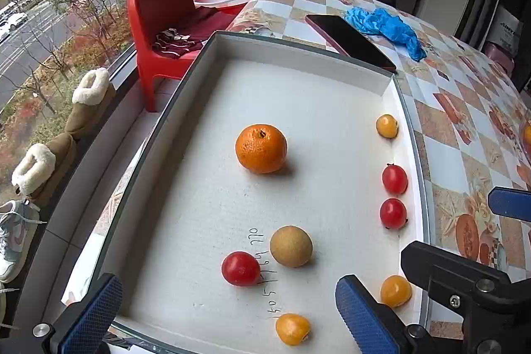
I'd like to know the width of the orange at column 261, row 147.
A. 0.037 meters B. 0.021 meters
A
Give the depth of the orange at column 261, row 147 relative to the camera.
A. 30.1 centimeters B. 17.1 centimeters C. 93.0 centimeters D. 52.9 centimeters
B
